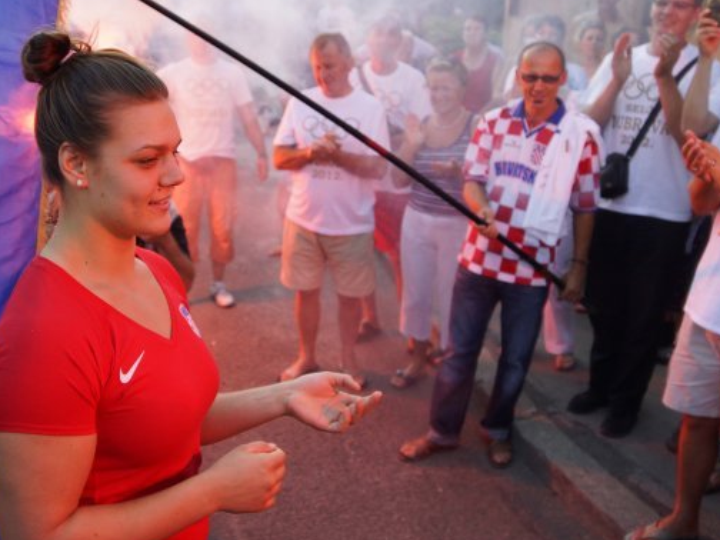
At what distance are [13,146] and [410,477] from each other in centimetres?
282

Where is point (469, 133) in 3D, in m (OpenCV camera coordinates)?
(0.69, -0.87, 5.54)

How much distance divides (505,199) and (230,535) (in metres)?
2.11

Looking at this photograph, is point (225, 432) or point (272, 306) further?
point (272, 306)

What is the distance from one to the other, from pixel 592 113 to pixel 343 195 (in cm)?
151

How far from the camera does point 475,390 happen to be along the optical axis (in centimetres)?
553

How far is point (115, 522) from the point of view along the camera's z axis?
4.94ft

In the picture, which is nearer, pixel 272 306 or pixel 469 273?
pixel 469 273

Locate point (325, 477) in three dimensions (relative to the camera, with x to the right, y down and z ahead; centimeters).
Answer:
(-18, 106, 433)

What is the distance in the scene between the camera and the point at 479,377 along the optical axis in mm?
5661

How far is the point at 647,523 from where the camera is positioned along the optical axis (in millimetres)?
3910

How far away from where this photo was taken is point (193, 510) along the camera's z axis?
1.57 meters

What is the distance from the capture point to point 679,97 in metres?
4.53

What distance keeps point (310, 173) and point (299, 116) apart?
360 mm

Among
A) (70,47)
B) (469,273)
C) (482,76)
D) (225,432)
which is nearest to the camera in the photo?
(70,47)

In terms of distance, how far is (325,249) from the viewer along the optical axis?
214 inches

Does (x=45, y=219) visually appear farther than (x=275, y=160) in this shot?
No

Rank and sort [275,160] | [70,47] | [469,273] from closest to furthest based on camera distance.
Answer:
[70,47], [469,273], [275,160]

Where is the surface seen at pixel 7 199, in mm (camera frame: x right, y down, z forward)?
(-959, -193, 2248)

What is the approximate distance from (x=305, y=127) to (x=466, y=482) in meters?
2.33

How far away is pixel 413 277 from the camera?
5.47m

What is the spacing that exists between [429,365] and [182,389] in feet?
14.3

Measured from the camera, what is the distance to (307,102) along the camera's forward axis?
244 cm
